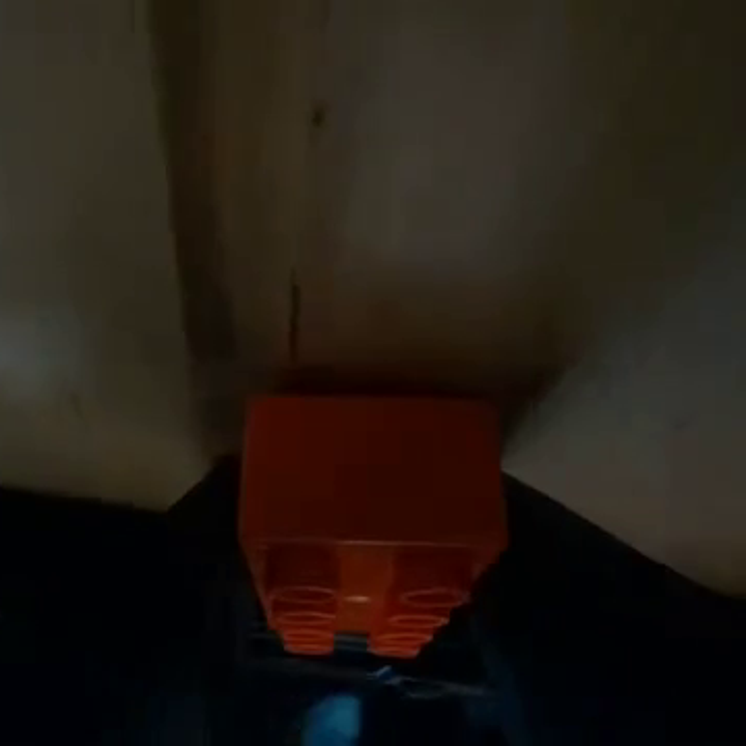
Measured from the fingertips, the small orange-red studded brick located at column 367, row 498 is 3.0 cm away.
